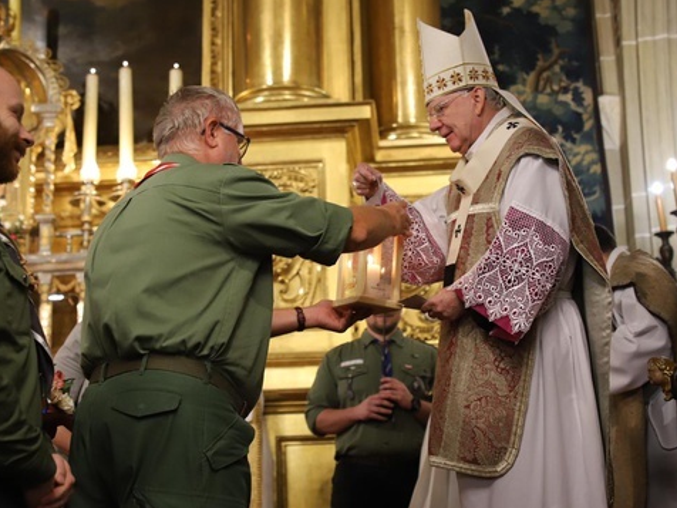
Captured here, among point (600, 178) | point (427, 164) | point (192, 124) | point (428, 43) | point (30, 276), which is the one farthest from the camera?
point (600, 178)

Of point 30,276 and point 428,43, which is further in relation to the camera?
point 428,43

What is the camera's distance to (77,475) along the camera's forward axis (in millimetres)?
2424

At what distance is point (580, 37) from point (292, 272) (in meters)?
4.79

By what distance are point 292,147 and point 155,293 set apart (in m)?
3.58

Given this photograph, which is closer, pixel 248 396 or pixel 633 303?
pixel 248 396

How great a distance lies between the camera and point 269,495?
4900 mm

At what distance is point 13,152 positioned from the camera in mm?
2333

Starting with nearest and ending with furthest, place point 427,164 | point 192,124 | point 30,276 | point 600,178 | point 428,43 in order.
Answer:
point 30,276
point 192,124
point 428,43
point 427,164
point 600,178

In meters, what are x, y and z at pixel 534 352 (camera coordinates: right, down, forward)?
(0.52, 0.26, 2.97)

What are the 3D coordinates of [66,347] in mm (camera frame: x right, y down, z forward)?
(-993, 342, 4028)

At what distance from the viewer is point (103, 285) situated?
8.22 ft

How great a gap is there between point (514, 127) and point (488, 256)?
0.51m

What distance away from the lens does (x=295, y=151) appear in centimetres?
592

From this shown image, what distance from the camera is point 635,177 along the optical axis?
8714 mm

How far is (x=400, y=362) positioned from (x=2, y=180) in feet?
9.32

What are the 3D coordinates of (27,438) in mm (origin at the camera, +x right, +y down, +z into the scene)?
(-565, 336, 2001)

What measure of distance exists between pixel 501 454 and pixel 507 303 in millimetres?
387

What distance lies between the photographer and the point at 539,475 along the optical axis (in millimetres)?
2829

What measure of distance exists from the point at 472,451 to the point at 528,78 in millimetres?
6749

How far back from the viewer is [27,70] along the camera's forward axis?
6.97 m

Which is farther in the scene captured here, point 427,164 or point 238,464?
point 427,164

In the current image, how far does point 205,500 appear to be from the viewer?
2270mm
